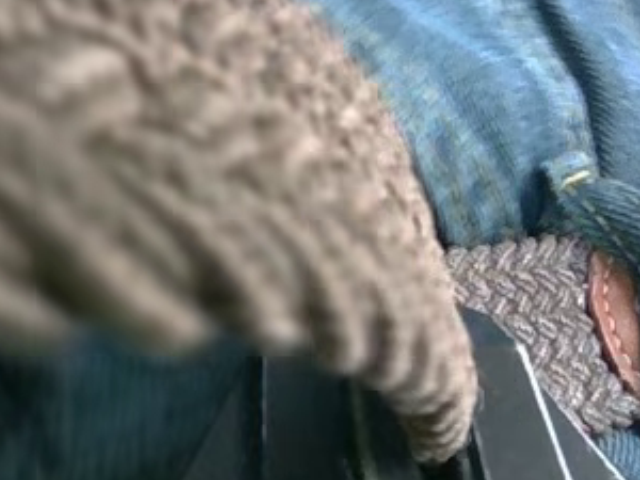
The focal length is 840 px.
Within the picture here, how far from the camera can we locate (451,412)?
62mm

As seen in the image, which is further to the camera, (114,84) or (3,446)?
(3,446)

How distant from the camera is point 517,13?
0.15 metres

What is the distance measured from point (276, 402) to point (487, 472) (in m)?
0.02

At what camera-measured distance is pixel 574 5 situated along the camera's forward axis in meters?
0.16

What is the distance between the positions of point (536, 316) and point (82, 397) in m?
0.07

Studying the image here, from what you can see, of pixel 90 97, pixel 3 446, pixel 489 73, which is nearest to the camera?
pixel 90 97

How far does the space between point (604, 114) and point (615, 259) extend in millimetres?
41

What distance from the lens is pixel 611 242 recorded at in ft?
0.42

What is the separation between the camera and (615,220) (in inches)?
5.01

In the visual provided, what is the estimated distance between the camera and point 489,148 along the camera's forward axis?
13.4 cm

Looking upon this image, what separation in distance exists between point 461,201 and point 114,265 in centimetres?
8.4

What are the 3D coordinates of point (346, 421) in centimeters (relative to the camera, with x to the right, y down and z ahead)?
(0.2, 1.5, 6.7)

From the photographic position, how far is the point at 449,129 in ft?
0.43

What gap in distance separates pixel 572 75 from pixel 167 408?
0.10 meters

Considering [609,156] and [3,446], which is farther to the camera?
[609,156]

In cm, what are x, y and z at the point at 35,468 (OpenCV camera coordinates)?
(-2.7, 2.2, 7.7)

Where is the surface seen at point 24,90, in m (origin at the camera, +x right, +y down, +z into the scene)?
(-0.016, -0.008, 0.046)

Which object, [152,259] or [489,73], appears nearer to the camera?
[152,259]

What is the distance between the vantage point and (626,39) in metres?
0.17

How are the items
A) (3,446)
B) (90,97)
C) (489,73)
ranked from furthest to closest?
(489,73) > (3,446) > (90,97)

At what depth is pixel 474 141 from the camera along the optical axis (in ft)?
0.43
